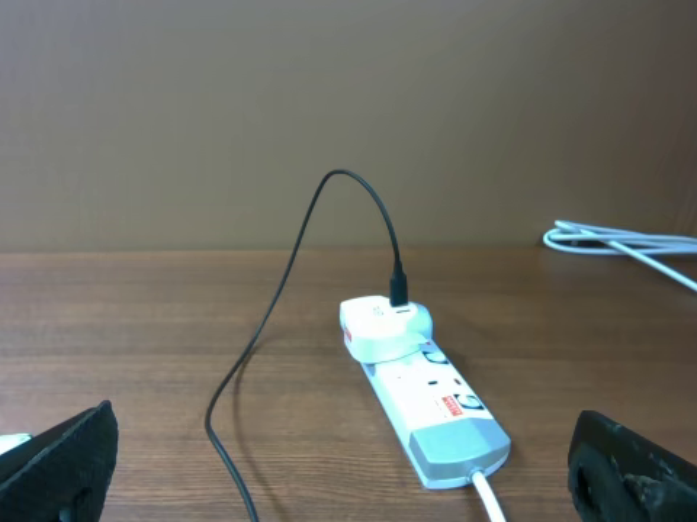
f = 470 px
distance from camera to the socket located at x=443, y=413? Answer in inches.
12.6 inches
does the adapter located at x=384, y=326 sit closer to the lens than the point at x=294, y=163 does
Yes
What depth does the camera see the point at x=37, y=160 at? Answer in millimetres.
570 millimetres
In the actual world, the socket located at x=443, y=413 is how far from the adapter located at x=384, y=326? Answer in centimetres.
7.8 centimetres
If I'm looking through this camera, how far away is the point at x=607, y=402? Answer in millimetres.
369 millimetres
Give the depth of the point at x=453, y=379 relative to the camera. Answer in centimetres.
36.2 centimetres
